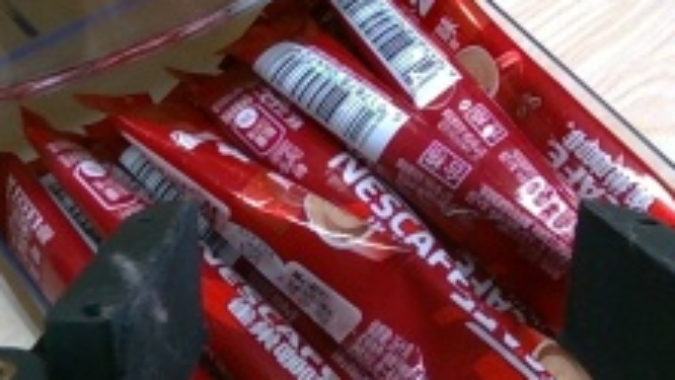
### At what distance from the camera does the surface at [180, 65] appear?
1) 9 centimeters
2) 38 centimeters
3) 24 centimeters
4) 15 centimeters
4

### Range to the surface at [56, 144]?
1) 12 centimeters
2) 26 centimeters
1

### What's the z-distance of the surface at [132, 375] from the camera?
1) 7 centimeters
2) 4 centimeters
1

### What's the camera depth reading for the surface at [345, 16]?
1) 5 centimeters
2) 9 centimeters
3) 15 centimeters
3

### Is it more than 4 centimeters from the camera to the surface at [594, 308]?
1) Yes
2) No
1

### What's the depth to the surface at [500, 314]?
1) 8 centimeters
2) 12 centimeters
2

